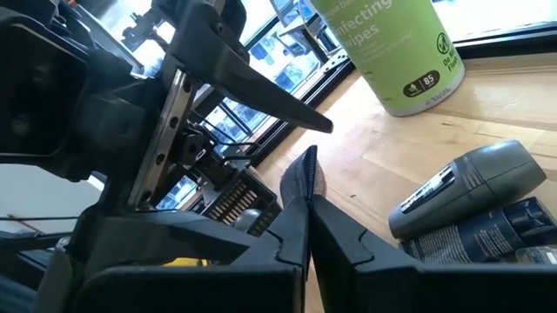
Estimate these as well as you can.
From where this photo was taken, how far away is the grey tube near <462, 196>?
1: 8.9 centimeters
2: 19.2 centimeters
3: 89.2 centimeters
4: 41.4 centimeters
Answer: 2
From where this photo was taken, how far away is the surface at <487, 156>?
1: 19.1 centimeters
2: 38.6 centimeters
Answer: 1
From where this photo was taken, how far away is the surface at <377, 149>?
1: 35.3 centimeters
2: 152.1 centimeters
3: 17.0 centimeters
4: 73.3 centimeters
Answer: 1
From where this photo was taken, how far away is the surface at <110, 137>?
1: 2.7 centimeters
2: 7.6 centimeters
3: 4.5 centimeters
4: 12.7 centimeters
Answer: 4
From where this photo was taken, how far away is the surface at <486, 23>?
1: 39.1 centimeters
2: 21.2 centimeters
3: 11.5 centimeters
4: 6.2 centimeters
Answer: 1
